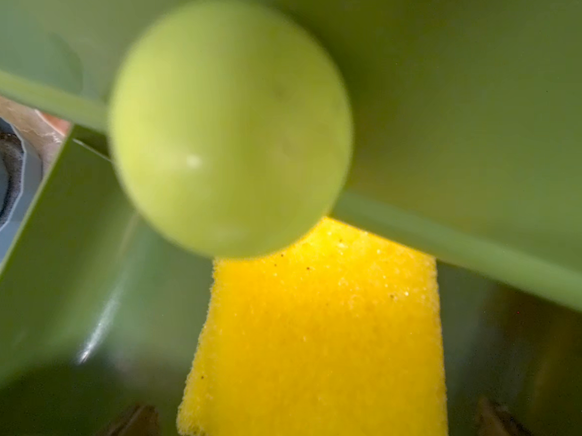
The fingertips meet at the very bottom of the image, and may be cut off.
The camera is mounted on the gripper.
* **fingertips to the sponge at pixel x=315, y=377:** 0.5 inches
